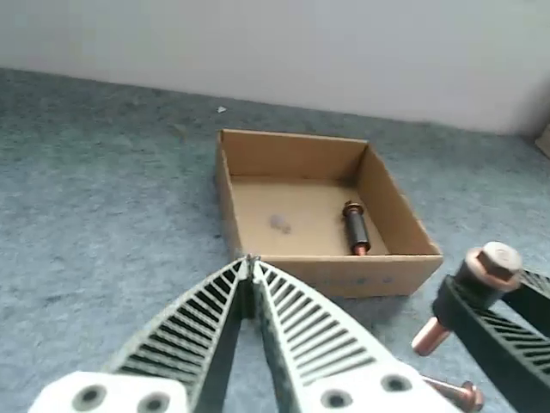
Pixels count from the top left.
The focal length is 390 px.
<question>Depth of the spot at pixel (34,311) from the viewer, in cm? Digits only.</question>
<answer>24.6</answer>
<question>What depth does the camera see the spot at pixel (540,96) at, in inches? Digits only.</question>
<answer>22.3</answer>
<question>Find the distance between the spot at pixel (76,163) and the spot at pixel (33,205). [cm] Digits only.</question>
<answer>5.9</answer>
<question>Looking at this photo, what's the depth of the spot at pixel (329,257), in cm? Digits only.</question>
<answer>26.2</answer>
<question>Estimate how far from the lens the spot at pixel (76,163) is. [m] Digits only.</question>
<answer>0.347</answer>
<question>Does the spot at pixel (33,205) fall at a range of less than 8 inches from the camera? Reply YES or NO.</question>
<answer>NO</answer>
